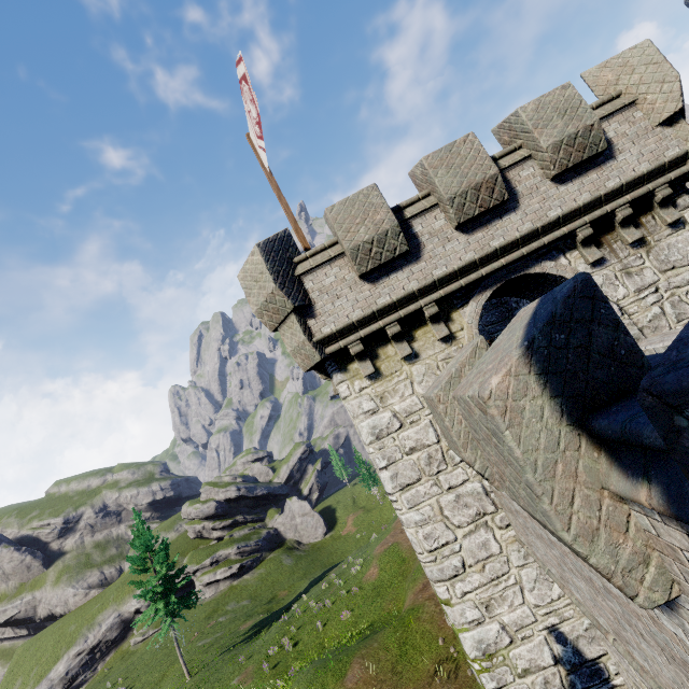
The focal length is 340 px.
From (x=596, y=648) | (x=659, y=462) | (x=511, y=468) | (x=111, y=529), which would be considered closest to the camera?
(x=659, y=462)

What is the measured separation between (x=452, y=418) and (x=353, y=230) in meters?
4.80

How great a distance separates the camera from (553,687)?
23.3ft

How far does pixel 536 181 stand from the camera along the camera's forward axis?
8219 millimetres

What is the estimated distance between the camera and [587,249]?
8.21 m

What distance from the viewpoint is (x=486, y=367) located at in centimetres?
336

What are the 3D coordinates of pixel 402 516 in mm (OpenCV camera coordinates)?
(1340, 3995, 8016)

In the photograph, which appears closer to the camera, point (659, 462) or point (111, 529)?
point (659, 462)

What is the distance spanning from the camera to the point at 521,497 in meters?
3.10

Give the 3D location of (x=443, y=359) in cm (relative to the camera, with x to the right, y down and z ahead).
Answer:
(238, 35, 832)

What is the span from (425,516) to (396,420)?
87.3 inches

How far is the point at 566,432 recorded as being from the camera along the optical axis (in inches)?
102

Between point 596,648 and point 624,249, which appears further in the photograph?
point 624,249

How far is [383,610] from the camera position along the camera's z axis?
23031mm

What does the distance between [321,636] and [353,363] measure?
25896 millimetres

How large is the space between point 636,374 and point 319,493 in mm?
78255

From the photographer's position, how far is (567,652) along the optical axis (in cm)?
716

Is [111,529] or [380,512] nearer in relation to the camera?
[380,512]

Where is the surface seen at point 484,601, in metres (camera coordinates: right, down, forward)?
(3.05, 5.57, 7.47)

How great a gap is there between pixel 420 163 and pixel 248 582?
60674 millimetres

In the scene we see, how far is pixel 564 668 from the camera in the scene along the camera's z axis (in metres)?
7.12

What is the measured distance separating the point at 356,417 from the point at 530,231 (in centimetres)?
597

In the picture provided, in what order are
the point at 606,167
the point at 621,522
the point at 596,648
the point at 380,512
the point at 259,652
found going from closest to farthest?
the point at 621,522 → the point at 596,648 → the point at 606,167 → the point at 259,652 → the point at 380,512
